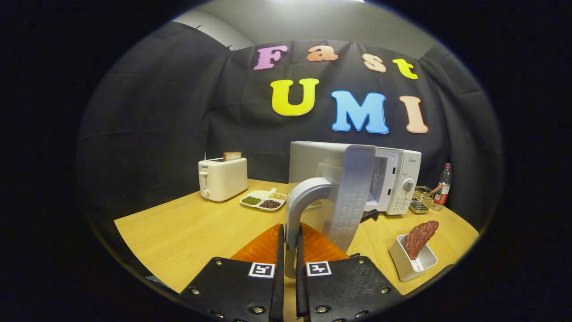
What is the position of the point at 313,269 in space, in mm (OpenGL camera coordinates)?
(13, -66, -62)

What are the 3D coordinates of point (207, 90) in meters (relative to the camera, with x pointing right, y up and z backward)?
(-0.601, 0.639, -0.806)

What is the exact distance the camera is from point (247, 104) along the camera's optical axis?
0.870 meters

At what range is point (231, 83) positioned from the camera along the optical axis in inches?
34.16

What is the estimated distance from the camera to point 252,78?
86.5cm

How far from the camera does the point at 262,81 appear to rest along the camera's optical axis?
85.7cm

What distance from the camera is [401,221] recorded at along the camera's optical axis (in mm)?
336

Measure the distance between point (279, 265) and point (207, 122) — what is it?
1090mm

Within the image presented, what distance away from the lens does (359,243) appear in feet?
0.882

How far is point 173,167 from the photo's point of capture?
66.8 centimetres

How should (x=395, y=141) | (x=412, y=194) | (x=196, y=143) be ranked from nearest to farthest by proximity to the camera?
(x=412, y=194), (x=395, y=141), (x=196, y=143)

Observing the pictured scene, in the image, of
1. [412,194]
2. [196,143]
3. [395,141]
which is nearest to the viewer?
[412,194]

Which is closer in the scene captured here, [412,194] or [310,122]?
[412,194]

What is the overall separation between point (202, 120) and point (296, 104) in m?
0.649

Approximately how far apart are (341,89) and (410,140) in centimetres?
55.6

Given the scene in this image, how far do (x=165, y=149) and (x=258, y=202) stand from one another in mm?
669

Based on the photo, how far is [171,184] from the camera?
2.158ft

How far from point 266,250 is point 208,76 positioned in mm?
1232

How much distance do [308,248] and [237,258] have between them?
0.171ft

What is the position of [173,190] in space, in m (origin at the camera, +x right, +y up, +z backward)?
(-0.700, -0.161, -0.667)

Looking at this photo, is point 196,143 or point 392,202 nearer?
point 392,202

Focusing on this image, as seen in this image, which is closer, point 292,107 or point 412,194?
point 412,194

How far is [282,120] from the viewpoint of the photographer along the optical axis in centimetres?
85.0
